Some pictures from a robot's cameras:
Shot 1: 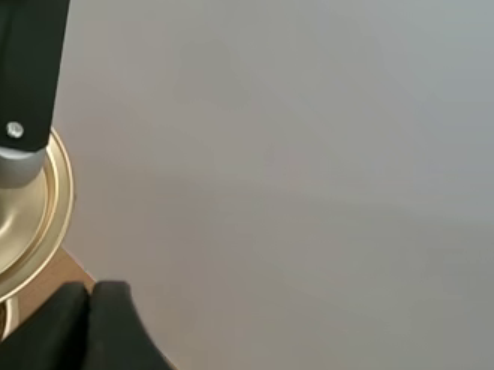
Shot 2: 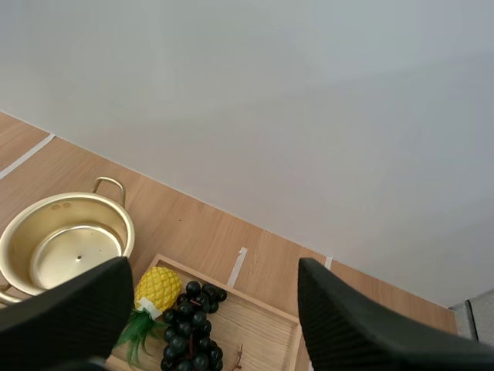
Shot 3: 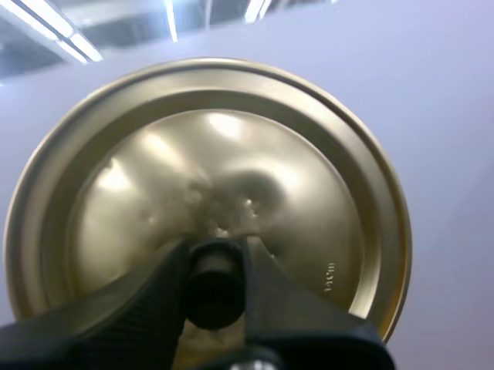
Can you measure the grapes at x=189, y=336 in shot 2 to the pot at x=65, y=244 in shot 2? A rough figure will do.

243 mm

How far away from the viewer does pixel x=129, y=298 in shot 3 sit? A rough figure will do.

75 mm

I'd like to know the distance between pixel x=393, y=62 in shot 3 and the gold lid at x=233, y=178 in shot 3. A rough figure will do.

390 mm

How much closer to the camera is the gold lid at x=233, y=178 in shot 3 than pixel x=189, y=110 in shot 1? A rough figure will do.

349 mm

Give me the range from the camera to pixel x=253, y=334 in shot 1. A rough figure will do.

556 mm

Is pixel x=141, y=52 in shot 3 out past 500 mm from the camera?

no

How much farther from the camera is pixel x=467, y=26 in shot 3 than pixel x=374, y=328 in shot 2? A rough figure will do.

370 mm

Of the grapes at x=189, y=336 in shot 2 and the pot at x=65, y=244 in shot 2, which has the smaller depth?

the grapes

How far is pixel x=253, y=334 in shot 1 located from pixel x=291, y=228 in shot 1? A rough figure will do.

126 mm

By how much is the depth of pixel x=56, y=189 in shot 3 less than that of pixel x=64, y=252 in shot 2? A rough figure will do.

319 mm

